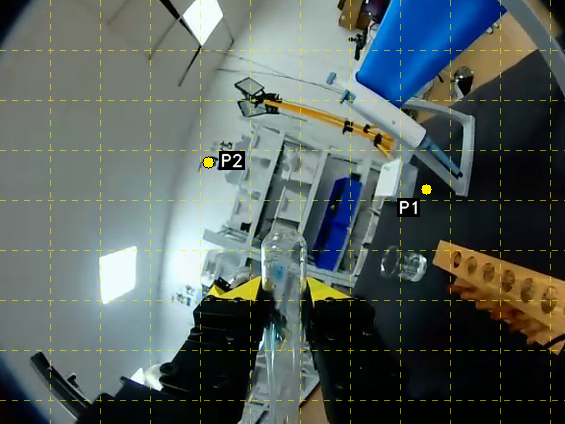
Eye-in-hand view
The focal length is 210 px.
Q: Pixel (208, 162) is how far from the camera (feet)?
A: 8
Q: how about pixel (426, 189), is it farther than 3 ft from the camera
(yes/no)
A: No
